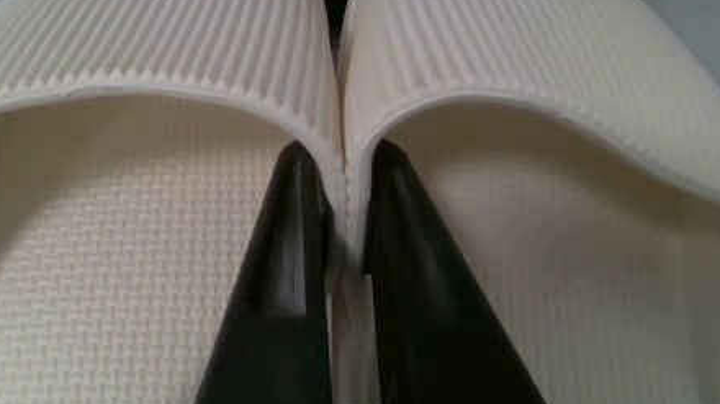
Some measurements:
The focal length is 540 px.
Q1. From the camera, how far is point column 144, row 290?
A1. 12.6 cm

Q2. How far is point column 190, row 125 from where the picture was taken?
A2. 13.8 cm

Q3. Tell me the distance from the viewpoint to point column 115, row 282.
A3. 12.8 cm

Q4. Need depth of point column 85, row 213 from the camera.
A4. 13.4 cm

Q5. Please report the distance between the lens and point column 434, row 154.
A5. 12.8 cm

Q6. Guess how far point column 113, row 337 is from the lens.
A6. 11.9 cm

